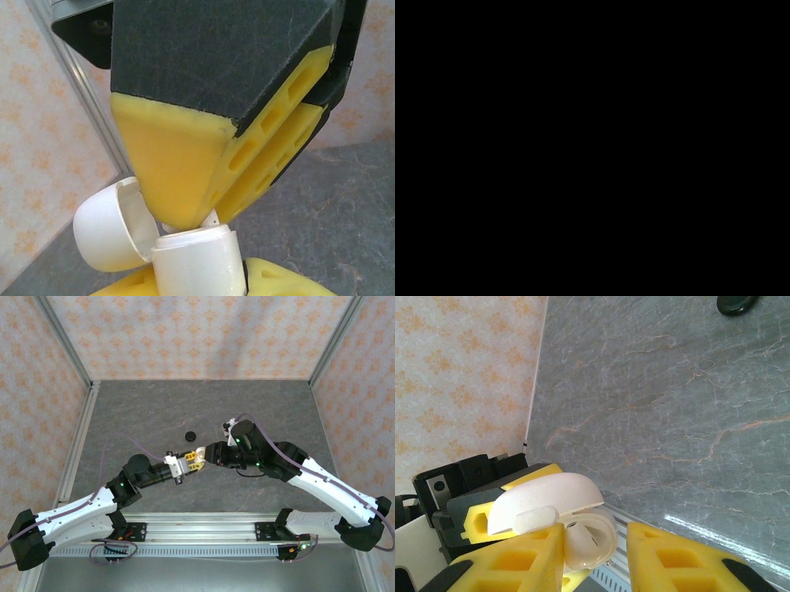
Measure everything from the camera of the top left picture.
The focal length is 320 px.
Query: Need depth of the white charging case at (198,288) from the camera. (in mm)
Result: 63 mm
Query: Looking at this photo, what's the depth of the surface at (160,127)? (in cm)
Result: 7.4 cm
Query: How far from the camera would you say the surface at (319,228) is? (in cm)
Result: 46.4 cm
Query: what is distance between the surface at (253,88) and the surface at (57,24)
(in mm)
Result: 113 mm
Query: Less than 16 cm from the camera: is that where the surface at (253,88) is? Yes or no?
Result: yes
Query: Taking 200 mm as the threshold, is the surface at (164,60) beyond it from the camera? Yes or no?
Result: no
